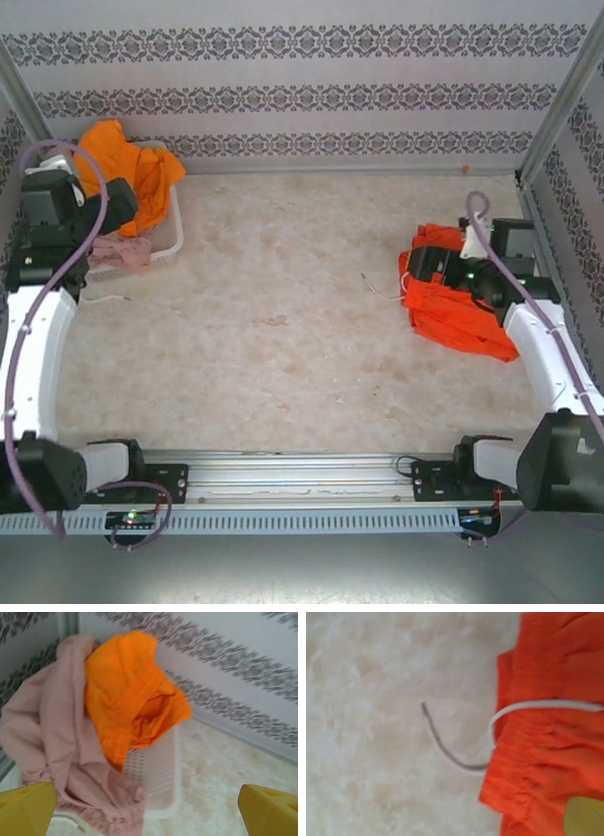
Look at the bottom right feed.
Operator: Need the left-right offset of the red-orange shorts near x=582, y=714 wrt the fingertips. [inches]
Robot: right by 4.6 in
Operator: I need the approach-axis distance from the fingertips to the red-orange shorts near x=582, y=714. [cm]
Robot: about 11.3 cm
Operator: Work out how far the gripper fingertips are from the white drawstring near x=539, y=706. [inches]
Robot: about 6.2 in
